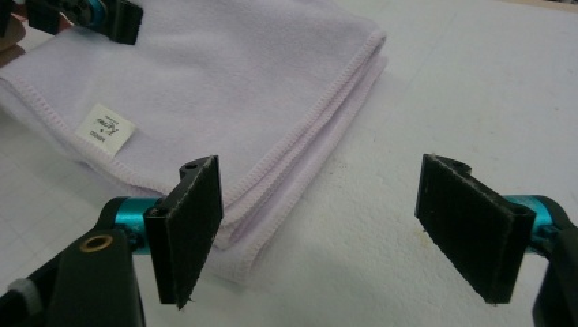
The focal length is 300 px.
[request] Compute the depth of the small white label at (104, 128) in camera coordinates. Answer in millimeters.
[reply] Roughly 180mm.
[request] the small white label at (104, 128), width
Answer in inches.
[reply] Roughly 0.8in.
